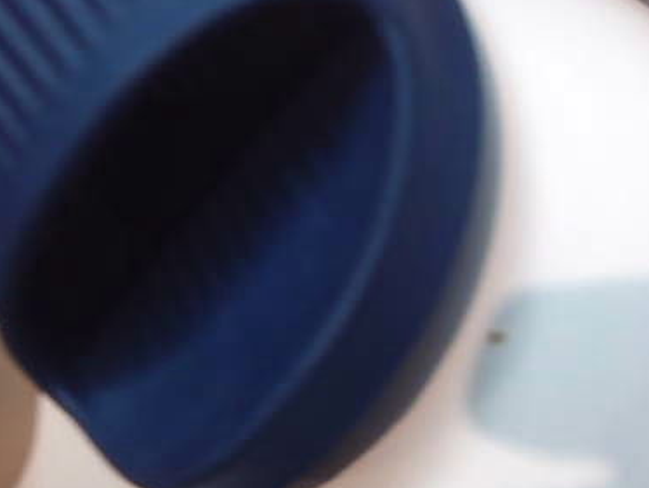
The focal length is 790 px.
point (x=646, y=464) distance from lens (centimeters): 11.5
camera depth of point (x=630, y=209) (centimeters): 12.6
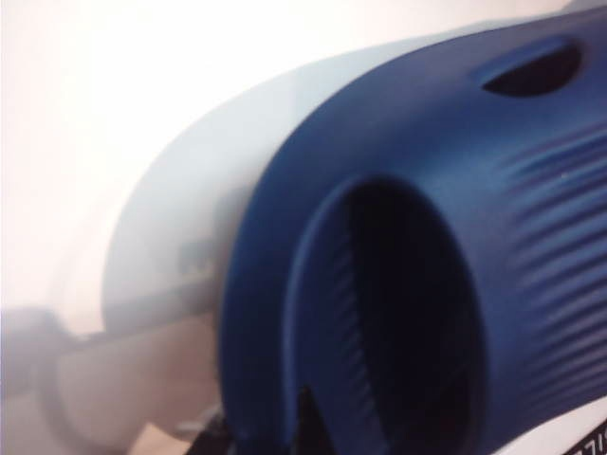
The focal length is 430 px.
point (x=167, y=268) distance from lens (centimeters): 13.1
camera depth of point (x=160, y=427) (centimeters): 13.9
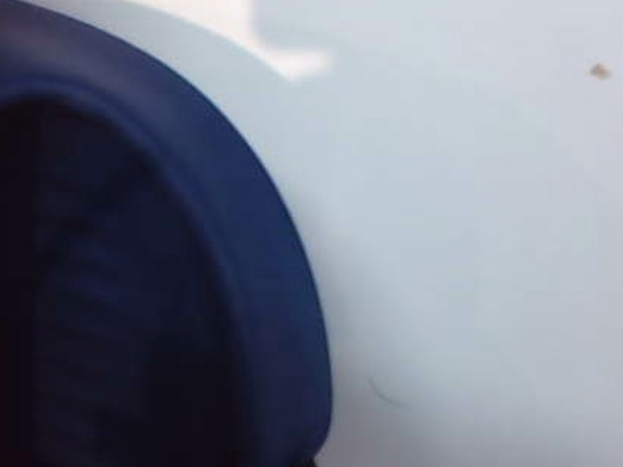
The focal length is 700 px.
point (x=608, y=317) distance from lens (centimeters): 13.5
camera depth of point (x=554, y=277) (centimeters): 13.7
